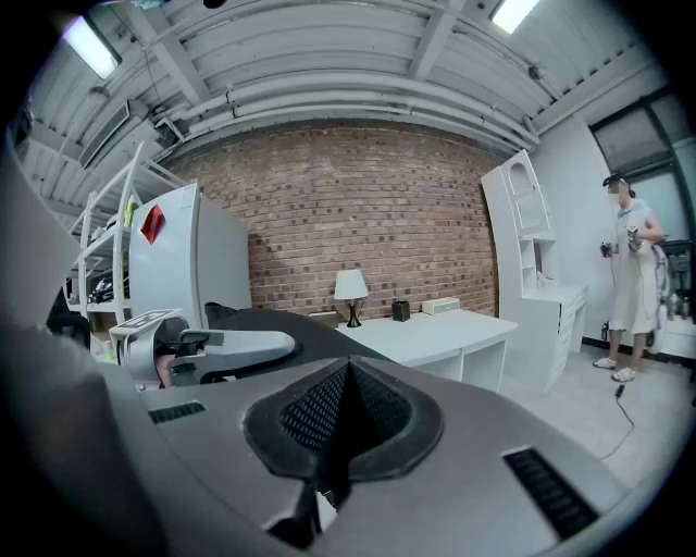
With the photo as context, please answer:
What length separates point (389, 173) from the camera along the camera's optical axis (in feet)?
3.930

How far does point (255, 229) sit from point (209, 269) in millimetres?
566

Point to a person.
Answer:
(631, 283)

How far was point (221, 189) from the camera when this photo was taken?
1.083m

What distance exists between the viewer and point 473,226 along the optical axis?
4.135ft

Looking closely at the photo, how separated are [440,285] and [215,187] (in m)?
2.069

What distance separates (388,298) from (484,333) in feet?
2.191

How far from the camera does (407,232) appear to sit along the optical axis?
1.206 metres

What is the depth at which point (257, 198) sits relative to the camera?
1.112 metres

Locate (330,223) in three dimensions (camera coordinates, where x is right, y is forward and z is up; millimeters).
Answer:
(-144, 1159, 390)

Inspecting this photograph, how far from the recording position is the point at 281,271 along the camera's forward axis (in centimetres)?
113.0

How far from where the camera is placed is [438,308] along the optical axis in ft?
3.457

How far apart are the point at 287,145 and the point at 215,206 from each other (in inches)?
34.97

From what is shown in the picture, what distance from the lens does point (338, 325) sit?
1093mm

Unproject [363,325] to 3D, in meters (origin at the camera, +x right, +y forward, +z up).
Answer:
(0.091, 1.048, -0.319)

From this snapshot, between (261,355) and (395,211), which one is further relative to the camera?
(395,211)

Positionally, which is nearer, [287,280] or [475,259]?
[287,280]

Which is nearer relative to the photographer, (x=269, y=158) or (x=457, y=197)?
(x=269, y=158)
